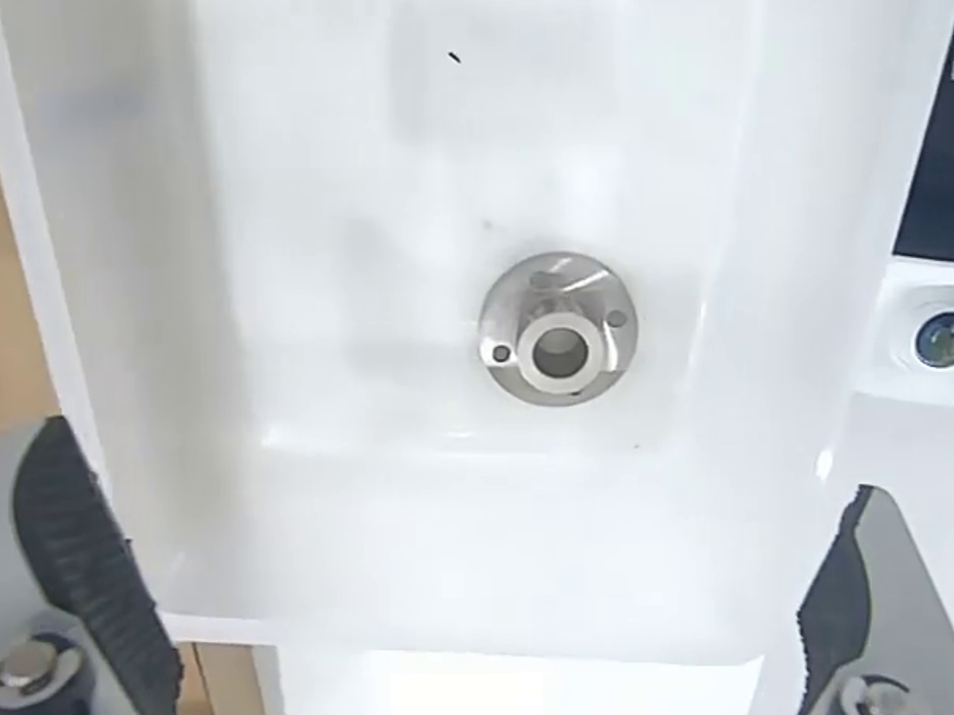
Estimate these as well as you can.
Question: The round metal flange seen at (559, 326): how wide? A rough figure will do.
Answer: 5 centimetres

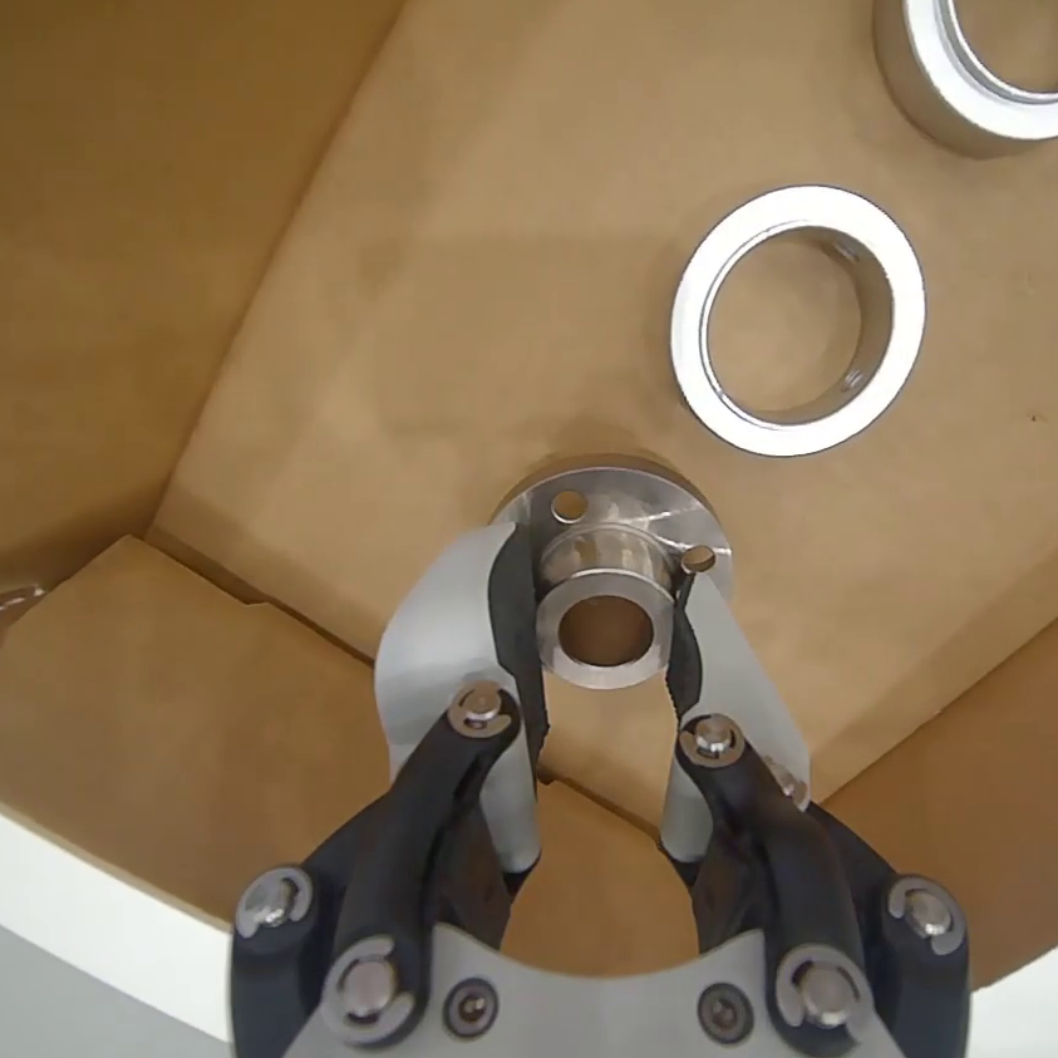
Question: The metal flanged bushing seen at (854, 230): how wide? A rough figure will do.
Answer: 5 centimetres

